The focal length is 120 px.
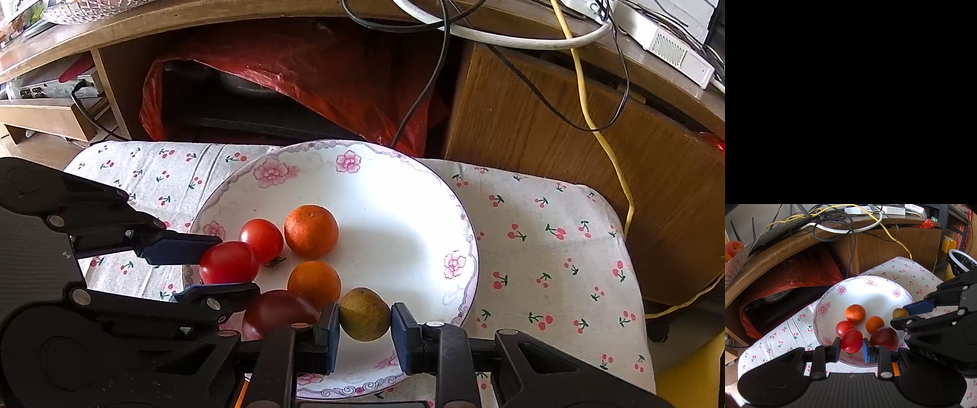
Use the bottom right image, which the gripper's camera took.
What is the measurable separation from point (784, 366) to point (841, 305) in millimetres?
183

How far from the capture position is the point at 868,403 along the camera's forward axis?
1.51 inches

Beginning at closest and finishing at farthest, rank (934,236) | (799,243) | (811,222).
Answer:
(799,243) → (811,222) → (934,236)

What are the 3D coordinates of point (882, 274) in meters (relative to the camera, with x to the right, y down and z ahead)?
(0.078, -0.097, 0.278)

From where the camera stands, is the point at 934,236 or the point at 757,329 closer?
the point at 757,329

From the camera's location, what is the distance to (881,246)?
0.27 m

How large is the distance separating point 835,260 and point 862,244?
0.19m

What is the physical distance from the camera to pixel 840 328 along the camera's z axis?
0.18 m

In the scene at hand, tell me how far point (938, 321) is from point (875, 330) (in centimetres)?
10.3

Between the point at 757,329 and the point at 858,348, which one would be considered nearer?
the point at 858,348

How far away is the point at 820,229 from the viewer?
182 millimetres

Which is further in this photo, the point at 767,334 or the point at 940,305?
the point at 767,334

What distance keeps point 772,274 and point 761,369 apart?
0.31 meters

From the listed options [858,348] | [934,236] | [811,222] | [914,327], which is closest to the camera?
[914,327]

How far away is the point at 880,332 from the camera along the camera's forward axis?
0.15 metres

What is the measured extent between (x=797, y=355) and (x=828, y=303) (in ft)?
0.52

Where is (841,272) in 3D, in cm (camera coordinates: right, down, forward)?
(-3.8, -14.6, 41.1)

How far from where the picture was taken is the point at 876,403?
3.8 centimetres

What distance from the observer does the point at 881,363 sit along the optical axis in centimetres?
7.3

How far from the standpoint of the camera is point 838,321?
21.6cm

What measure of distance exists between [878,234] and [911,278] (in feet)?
0.46

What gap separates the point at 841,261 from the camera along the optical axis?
1.252 ft

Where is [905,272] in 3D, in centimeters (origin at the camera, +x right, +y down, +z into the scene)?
(14.4, -10.8, 27.7)
